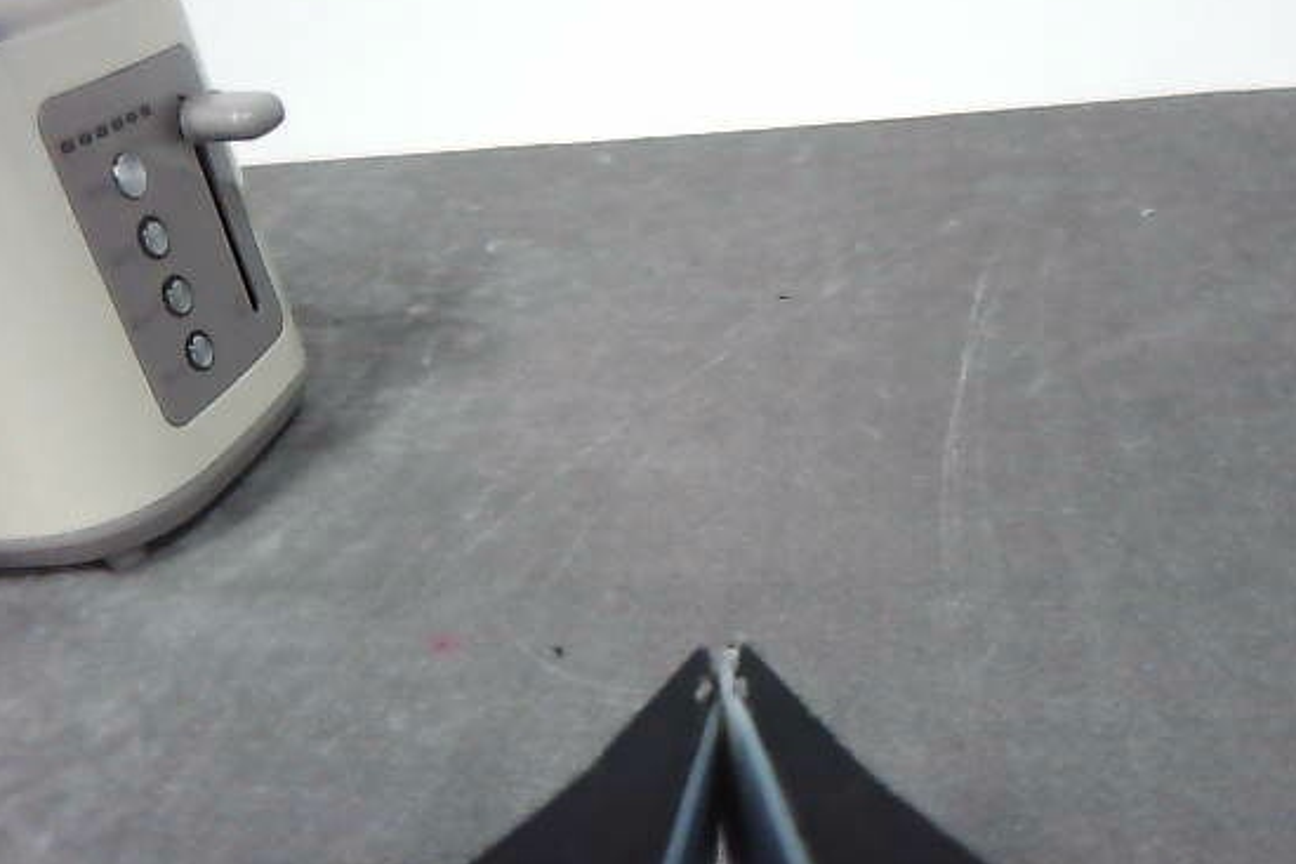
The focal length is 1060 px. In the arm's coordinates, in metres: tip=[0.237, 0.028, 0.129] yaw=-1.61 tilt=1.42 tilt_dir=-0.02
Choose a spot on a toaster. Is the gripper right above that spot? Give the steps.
Toaster: pixel (93, 262)
Where the gripper would land: below the picture
Offset right in the picture ≈ -0.196 m
Offset up in the picture ≈ 0.222 m
Picture right, in the arm's axes = (cos(yaw), sin(yaw)) = (cos(-1.61), sin(-1.61)) = (-0.039, -0.999)
Picture up, in the arm's axes = (-sin(yaw), cos(yaw)) = (0.999, -0.039)
Move = offset right × picture right + offset up × picture up = -0.196 × (-0.039, -0.999) + 0.222 × (0.999, -0.039) = (0.229, 0.187) m
Goal = tip + move = (0.237, 0.028) + (0.229, 0.187) = (0.466, 0.215) m
Length of the move = √(0.229² + 0.187²) = 0.296 m
Lined up (within 0.02 m)? 0.296 ≥ 0.02, so no
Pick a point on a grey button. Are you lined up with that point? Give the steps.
Grey button: pixel (130, 177)
Where the gripper would land: below the picture
Offset right in the picture ≈ -0.189 m
Offset up in the picture ≈ 0.246 m
Picture right, in the arm's axes = (cos(yaw), sin(yaw)) = (cos(-1.61), sin(-1.61)) = (-0.039, -0.999)
Picture up, in the arm's axes = (-sin(yaw), cos(yaw)) = (0.999, -0.039)
Move = offset right × picture right + offset up × picture up = -0.189 × (-0.039, -0.999) + 0.246 × (0.999, -0.039) = (0.253, 0.179) m
Goal = tip + move = (0.237, 0.028) + (0.253, 0.179) = (0.490, 0.207) m
Length of the move = √(0.253² + 0.179²) = 0.310 m
Lined up (within 0.02 m)? 0.310 ≥ 0.02, so no
